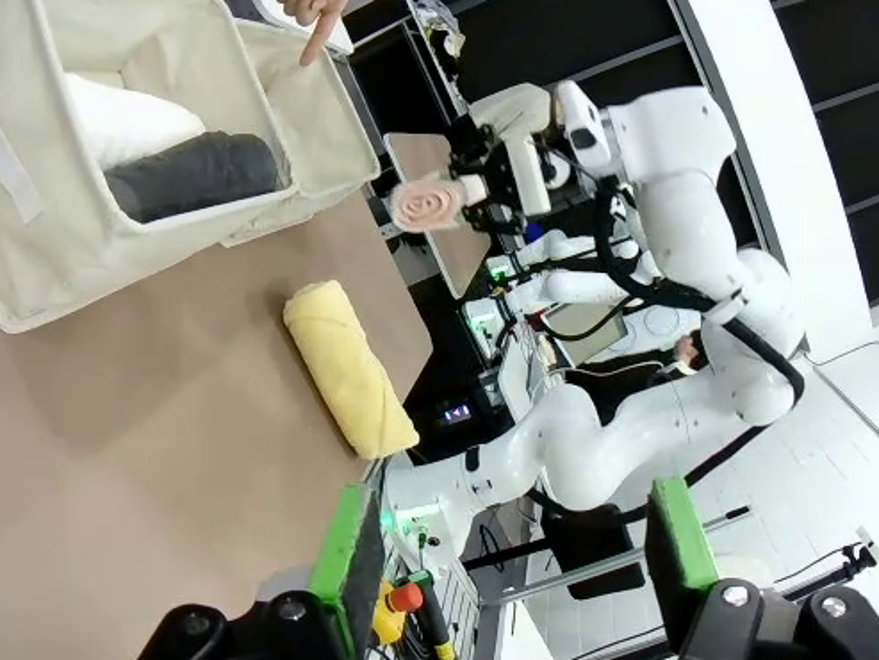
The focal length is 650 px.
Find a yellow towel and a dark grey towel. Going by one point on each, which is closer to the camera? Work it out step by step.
Yellow towel: pixel (355, 386), depth ≈ 71.5 cm
Dark grey towel: pixel (213, 170), depth ≈ 46.2 cm
Depths: 46.2 < 71.5
Closer: dark grey towel
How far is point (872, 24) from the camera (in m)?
3.559
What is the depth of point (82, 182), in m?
0.295
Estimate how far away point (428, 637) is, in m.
0.965
